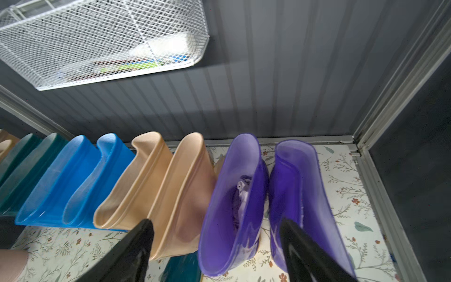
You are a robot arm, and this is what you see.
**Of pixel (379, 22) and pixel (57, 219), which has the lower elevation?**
pixel (57, 219)

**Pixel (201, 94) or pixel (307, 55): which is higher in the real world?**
pixel (307, 55)

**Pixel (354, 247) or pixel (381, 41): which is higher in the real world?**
pixel (381, 41)

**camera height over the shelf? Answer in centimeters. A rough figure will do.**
46

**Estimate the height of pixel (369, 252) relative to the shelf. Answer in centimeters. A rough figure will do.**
0

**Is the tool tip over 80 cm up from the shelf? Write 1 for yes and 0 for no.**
0.

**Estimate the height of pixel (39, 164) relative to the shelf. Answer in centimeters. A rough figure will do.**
27

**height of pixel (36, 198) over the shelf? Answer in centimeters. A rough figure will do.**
27

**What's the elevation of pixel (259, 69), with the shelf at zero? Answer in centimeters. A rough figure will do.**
24

